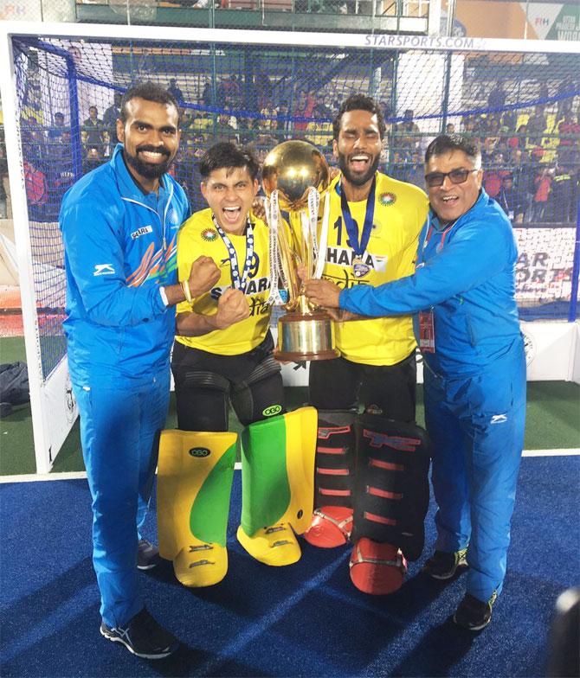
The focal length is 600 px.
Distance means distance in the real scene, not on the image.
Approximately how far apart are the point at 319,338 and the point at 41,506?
1933mm

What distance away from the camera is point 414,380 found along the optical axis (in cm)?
280

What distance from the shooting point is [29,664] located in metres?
2.20

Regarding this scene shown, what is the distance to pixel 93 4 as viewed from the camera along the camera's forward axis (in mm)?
12516

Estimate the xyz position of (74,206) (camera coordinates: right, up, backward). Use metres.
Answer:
(-0.75, 0.46, -2.08)

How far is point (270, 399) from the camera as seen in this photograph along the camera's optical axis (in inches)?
107

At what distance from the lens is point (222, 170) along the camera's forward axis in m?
2.36

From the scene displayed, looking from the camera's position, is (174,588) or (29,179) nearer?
(174,588)

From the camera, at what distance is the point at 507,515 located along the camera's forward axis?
232 centimetres

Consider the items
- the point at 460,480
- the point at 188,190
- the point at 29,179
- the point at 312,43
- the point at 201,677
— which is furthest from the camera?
the point at 188,190

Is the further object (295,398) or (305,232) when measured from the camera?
(295,398)

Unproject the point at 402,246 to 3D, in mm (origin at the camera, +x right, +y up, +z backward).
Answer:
(500, 412, -2660)

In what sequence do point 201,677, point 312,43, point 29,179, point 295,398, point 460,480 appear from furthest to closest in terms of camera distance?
point 295,398, point 29,179, point 312,43, point 460,480, point 201,677

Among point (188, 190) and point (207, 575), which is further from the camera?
point (188, 190)

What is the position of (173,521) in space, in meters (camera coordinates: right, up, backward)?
(-0.52, -0.81, -2.64)

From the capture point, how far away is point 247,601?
2545 mm

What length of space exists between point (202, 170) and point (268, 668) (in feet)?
6.30

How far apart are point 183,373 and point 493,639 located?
1.65 meters

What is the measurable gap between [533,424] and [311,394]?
2262mm

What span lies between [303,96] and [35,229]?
7.33m

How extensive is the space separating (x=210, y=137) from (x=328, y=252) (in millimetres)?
6702

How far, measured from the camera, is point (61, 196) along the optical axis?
492 centimetres

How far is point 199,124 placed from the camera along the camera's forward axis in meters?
8.62
